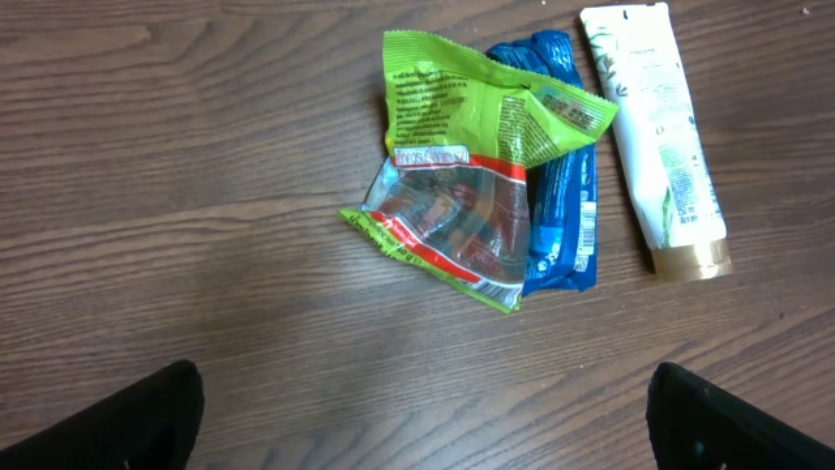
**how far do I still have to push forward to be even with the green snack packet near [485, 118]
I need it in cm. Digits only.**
18.2

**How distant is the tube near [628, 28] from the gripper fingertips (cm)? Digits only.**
33.2

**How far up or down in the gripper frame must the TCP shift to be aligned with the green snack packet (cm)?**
up: 2.5

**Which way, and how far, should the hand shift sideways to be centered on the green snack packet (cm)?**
right: 3.9

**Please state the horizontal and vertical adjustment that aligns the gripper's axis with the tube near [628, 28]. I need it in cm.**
right: 15.7, up: 7.4

